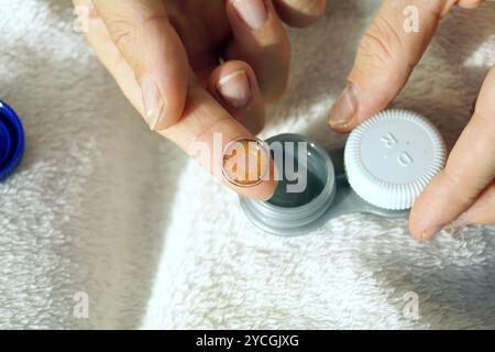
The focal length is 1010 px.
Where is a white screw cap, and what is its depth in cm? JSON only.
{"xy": [393, 158], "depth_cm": 29.1}
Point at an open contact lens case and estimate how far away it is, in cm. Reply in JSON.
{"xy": [350, 174], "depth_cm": 29.3}
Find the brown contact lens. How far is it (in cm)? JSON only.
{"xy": [245, 162], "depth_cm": 27.8}
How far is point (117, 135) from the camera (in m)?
0.329
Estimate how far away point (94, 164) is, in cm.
31.9
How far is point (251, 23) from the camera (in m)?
0.304
